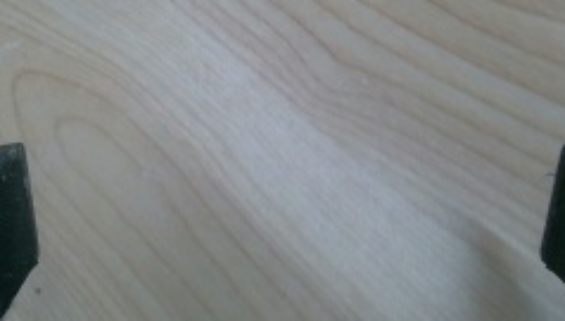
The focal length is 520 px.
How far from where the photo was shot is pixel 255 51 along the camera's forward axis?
0.457ft

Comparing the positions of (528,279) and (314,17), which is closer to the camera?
(528,279)

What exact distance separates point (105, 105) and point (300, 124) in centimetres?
5.3

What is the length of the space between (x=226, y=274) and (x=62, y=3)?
0.317 feet

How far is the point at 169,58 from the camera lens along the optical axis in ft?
0.460

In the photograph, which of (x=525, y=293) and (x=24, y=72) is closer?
(x=525, y=293)

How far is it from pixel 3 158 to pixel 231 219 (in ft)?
0.180

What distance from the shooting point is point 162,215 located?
12.3 cm

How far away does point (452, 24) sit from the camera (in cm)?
13.9

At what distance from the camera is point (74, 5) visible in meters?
0.150

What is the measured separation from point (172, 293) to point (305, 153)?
45 mm

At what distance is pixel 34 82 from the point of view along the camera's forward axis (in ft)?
0.459

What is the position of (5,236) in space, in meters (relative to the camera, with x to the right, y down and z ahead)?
(-0.045, 0.012, 0.081)

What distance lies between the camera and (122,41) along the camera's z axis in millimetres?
143

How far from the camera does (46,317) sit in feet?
0.379

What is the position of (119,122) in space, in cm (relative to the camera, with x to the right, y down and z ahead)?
(-4.3, -1.0, 13.3)

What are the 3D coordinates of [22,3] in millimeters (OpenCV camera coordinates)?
(-80, -48, 151)

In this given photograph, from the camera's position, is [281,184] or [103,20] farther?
[103,20]

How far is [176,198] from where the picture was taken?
125 mm

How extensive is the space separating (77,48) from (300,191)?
0.077m
